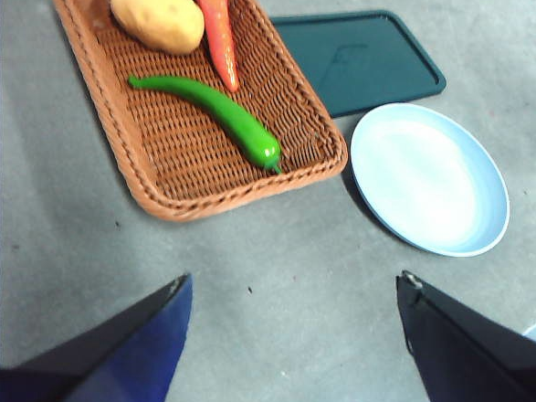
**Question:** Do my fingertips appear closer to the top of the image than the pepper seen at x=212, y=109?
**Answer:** No.

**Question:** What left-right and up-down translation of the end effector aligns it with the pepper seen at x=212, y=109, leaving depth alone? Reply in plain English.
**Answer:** The move is 8.1 cm left and 1.6 cm up.

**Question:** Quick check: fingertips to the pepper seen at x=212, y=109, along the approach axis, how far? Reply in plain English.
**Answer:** Estimated 29.4 cm.

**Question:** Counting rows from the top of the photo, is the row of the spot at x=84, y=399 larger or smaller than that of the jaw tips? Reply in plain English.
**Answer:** The row number is larger for the spot at x=84, y=399.

